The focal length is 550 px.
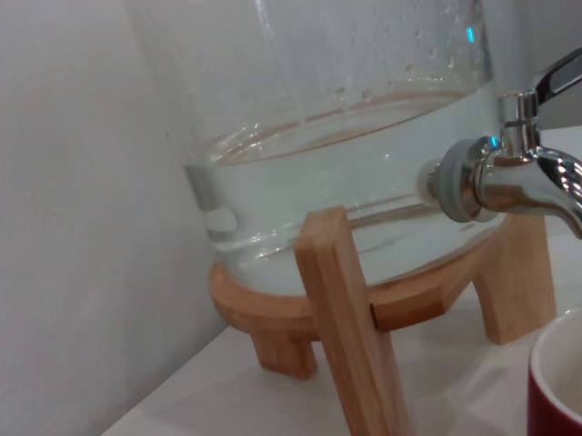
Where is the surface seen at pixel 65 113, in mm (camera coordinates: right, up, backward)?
(-137, 67, -349)

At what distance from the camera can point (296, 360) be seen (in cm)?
35.3

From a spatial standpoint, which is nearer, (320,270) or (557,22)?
(320,270)

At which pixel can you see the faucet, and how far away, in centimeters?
[509,177], 20.1 centimeters

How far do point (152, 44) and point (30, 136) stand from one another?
0.140m

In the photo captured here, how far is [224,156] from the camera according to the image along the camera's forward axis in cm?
22.7

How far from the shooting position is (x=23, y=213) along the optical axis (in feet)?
1.077

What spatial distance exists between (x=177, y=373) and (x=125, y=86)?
0.207m

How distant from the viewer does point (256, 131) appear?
0.714 feet

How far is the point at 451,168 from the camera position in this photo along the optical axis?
0.211 m

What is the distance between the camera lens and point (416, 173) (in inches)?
8.52

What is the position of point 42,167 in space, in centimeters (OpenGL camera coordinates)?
(-14.6, 3.2, -33.7)

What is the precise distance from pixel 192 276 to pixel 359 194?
9.73 inches

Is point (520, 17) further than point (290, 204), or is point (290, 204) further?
point (520, 17)

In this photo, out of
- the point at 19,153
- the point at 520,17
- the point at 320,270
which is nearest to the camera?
the point at 320,270

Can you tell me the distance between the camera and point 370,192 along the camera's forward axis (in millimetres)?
216

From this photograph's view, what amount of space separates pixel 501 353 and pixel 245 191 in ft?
0.638

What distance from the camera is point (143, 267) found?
0.398m
